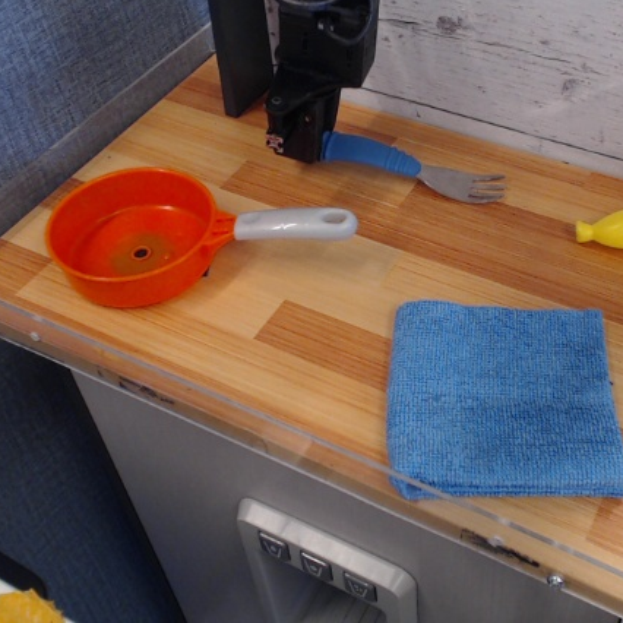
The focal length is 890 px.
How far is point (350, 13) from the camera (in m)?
0.444
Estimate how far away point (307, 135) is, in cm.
49.5
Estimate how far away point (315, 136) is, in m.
0.498
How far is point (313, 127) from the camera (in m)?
0.491
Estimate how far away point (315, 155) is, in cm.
51.5
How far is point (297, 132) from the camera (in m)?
0.496
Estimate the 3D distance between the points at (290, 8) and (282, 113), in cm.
5.2
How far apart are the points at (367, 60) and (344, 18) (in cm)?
3.6
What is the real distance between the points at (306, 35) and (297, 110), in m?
0.042
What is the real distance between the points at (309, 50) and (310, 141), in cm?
5.3
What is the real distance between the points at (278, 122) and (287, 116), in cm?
1.6
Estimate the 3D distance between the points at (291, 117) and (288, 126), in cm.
0.7
